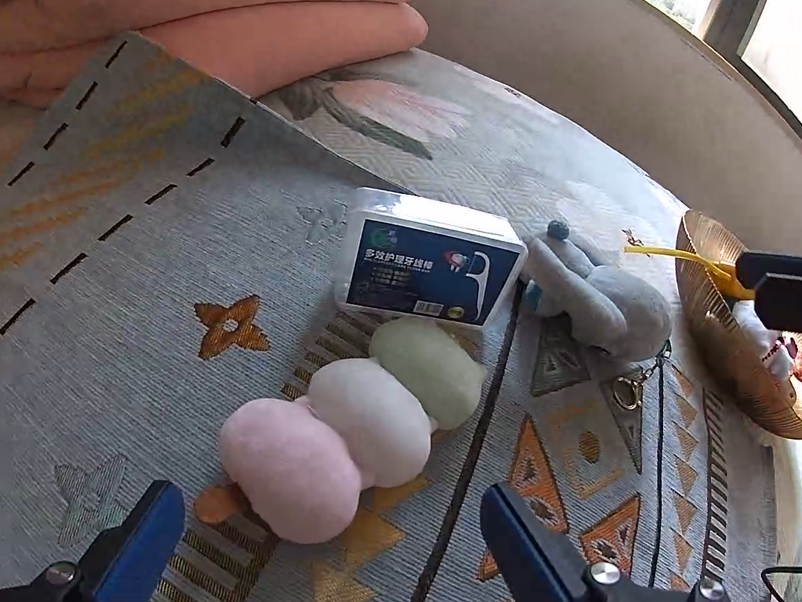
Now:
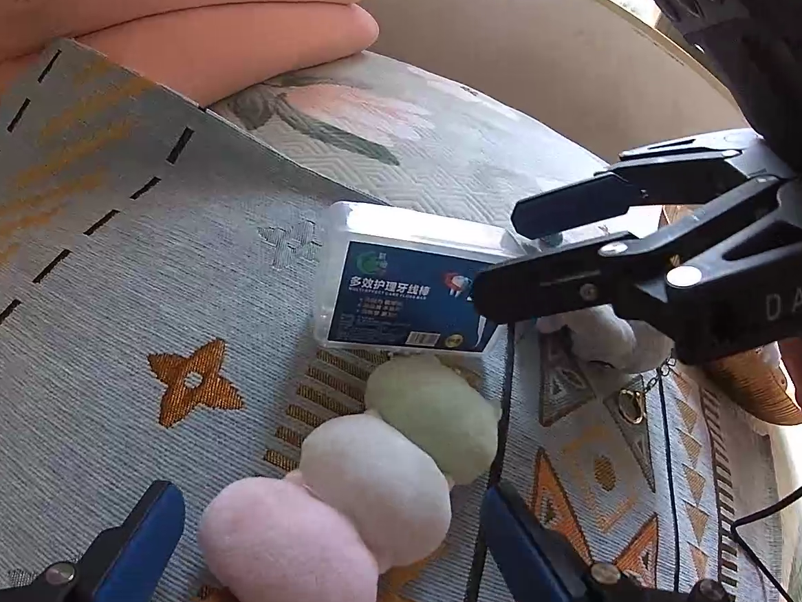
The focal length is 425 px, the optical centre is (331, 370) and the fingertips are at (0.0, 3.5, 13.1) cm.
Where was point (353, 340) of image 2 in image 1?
[367, 304]
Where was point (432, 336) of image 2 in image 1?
[436, 306]
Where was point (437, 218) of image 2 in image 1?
[448, 206]
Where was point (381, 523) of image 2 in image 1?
[368, 447]
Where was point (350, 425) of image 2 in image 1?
[352, 366]
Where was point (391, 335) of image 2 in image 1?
[400, 302]
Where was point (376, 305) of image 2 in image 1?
[387, 274]
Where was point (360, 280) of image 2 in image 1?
[373, 252]
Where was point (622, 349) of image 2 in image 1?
[612, 334]
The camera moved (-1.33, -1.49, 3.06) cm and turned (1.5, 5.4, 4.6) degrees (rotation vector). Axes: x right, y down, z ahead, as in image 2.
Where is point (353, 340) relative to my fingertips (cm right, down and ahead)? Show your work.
Same point in image 1: (367, 304)
Lens distortion: small
Without the rotation = (367, 304) rotated by (-1.5, -5.4, -4.6) degrees = (322, 314)
Shift in x = 322 - 353 = -31 px
Pixels from centre = 322 - 331 = -9 px
Depth = (focal length * move right - pixels from centre * move ahead) / shift = (425 * (-1.33) - (-9) * 3.06) / (-31) = (-565.25 - (-27.54)) / (-31) = -537.71 / (-31) = 17.3 cm
Right of the camera = (x - centre x) * depth / focal length = (353 - 331) * 17.3 / 425 = 0.9 cm
Down from the camera = (y - centre y) * depth / focal length = (340 - 370) * 17.3 / 425 = -1.2 cm
Offset = (right, down, depth) - fingertips = (0.9, -1.2, 17.3) - (0.0, 3.5, 13.1) = (0.9, -4.7, 4.2) cm
Is that point where the fingertips would close? no
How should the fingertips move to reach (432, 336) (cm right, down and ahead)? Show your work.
Same point in image 1: (436, 306)
Lens distortion: small
Without the rotation = (436, 306) rotated by (-1.5, -5.4, -4.6) degrees = (389, 312)
Shift in x = 389 - 432 = -43 px
Pixels from centre = 389 - 331 = 58 px
Depth = (focal length * move right - pixels from centre * move ahead) / shift = (425 * (-1.33) - 58 * 3.06) / (-43) = (-565.25 - 177.48) / (-43) = -742.73 / (-43) = 17.3 cm
Right of the camera = (x - centre x) * depth / focal length = (432 - 331) * 17.3 / 425 = 4.1 cm
Down from the camera = (y - centre y) * depth / focal length = (336 - 370) * 17.3 / 425 = -1.4 cm
Offset = (right, down, depth) - fingertips = (4.1, -1.4, 17.3) - (0.0, 3.5, 13.1) = (4.1, -4.9, 4.2) cm
Is that point where the fingertips would close? no
